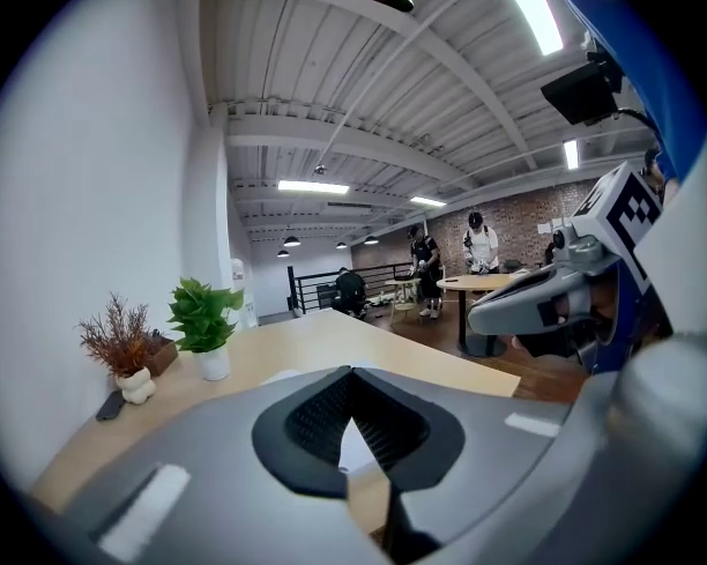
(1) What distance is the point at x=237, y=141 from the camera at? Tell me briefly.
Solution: Approximately 141 centimeters.
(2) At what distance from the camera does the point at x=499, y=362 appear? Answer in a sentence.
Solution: I'd say 129 centimeters.
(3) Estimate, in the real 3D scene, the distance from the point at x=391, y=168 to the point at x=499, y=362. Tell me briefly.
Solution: 360 centimeters
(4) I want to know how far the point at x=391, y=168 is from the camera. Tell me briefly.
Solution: Estimated at 311 centimeters.
